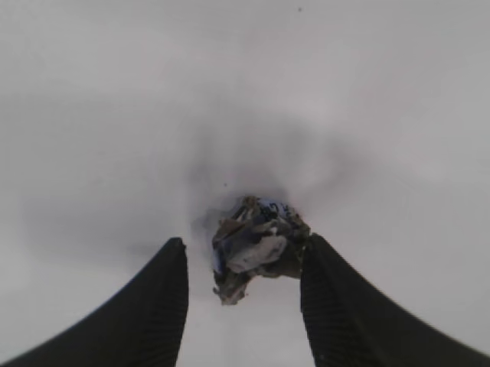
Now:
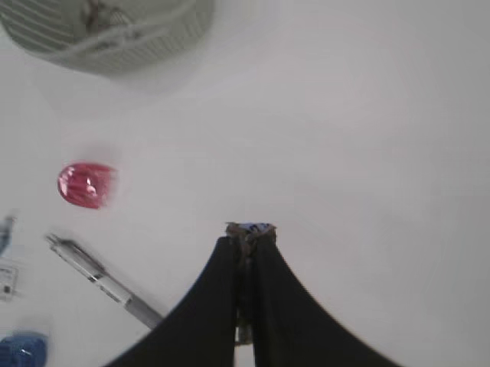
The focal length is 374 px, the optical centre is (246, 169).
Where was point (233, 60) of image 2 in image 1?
out of view
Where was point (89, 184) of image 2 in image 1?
out of view
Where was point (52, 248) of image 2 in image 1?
out of view
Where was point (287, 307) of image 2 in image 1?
on the gripper
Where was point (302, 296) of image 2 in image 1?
on the gripper
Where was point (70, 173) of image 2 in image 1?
out of view
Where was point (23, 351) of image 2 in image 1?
out of view
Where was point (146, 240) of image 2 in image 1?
out of view
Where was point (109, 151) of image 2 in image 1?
out of view
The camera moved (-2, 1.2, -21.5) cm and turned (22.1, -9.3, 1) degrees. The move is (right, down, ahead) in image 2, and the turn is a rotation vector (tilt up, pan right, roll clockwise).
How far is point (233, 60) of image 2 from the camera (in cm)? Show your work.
Same point in image 1: out of view, so can't triangulate
Depth ≈ 33.5 cm
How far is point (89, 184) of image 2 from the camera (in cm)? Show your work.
Same point in image 1: out of view, so can't triangulate
Depth ≈ 32.4 cm
